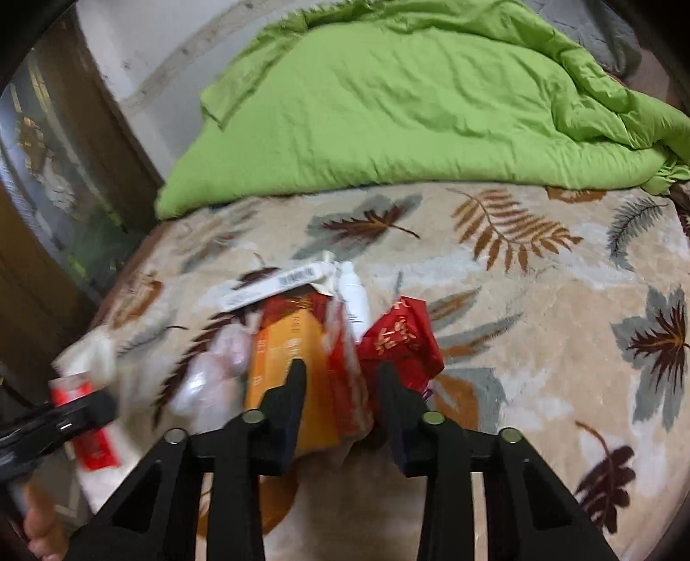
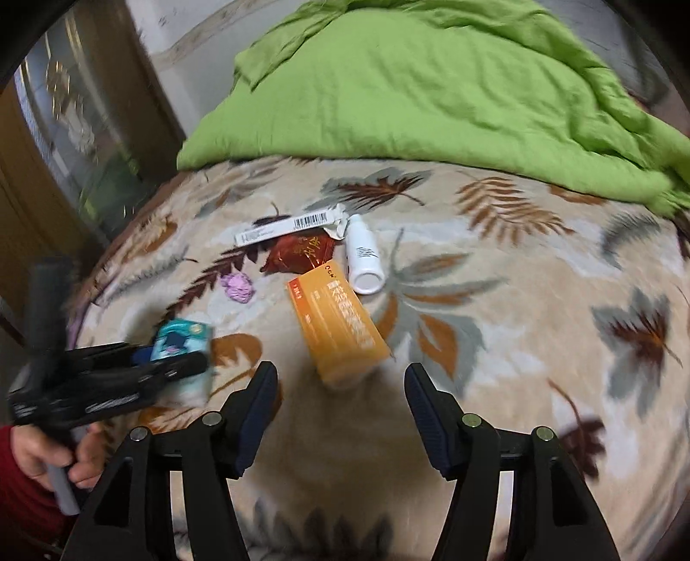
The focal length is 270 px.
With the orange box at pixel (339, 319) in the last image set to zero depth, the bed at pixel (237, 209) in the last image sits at 16.5cm.
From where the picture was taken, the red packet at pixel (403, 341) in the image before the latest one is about 15.1cm away.
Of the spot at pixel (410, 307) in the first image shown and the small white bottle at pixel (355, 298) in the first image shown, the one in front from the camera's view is the spot at pixel (410, 307) in the first image shown.
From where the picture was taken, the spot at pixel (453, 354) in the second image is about 17.0cm away.
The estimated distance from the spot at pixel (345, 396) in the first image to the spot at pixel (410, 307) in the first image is 6.6cm.
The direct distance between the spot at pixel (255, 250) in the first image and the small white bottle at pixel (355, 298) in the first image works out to 19.6cm.
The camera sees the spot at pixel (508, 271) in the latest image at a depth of 19.4cm.
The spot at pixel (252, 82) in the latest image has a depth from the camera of 41.5cm.
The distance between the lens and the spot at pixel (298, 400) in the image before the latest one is 9.2cm.
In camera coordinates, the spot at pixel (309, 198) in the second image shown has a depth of 34.5cm.
